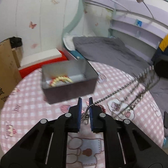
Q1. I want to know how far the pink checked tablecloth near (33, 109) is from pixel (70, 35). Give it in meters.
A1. From the pink checked tablecloth near (33, 109) to pixel (70, 35) it is 1.369 m.

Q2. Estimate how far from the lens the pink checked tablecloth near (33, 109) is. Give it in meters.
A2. From where the picture was taken, the pink checked tablecloth near (33, 109) is about 0.177 m away.

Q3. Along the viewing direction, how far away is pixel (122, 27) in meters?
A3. From the lens, pixel (122, 27) is about 1.222 m away.

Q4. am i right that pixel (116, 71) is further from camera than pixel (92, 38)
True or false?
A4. False

